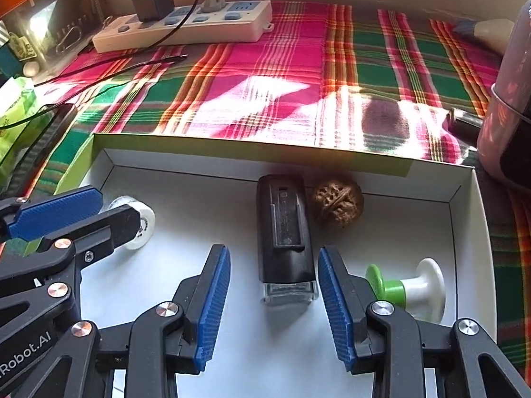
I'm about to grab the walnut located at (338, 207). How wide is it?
~2.8cm
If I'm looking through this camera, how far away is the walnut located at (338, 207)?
~14.0cm
